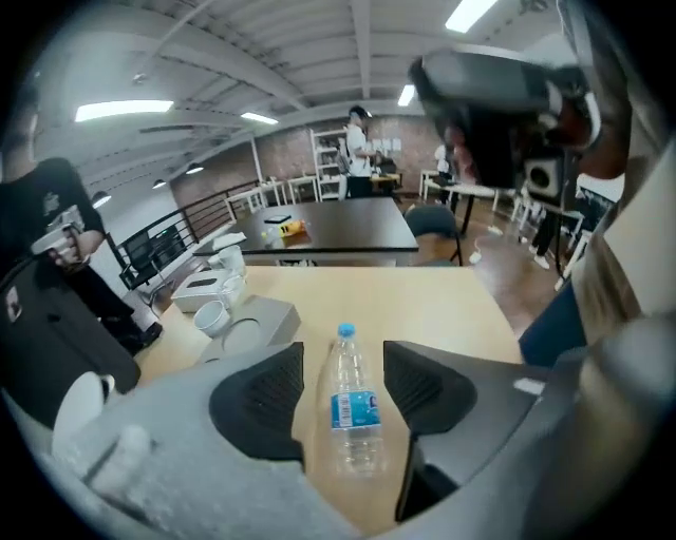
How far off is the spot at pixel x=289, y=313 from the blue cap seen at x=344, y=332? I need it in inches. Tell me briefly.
Approximately 4.4 inches.

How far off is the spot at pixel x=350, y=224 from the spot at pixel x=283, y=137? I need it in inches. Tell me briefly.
Approximately 205.1 inches.

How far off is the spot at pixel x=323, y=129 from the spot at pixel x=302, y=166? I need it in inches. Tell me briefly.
Approximately 50.3 inches.

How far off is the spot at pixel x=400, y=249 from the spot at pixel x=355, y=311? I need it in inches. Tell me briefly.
Approximately 13.3 inches.

